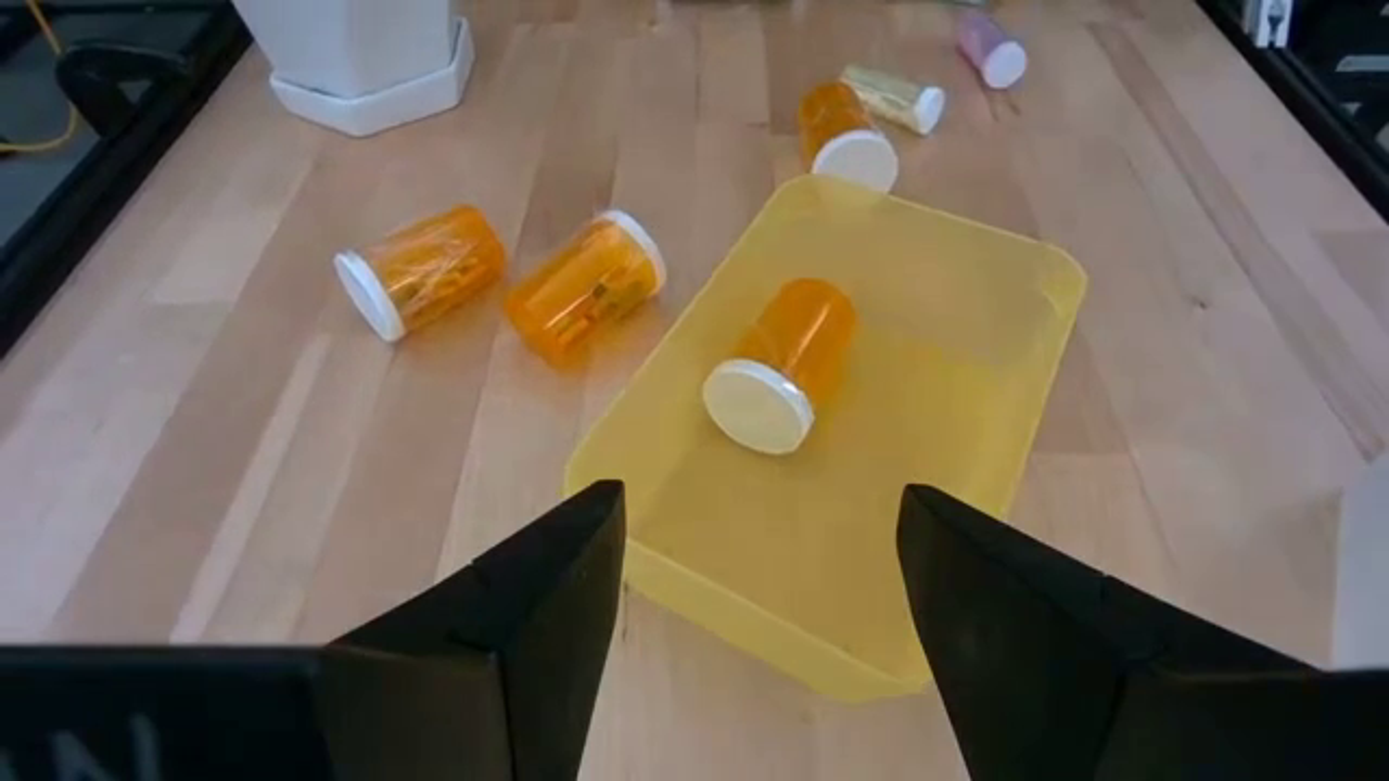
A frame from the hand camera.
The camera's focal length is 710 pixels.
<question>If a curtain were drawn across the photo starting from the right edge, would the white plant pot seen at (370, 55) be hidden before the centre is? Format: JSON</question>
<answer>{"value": "no"}</answer>
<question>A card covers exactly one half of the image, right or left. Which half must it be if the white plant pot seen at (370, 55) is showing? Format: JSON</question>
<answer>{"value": "right"}</answer>
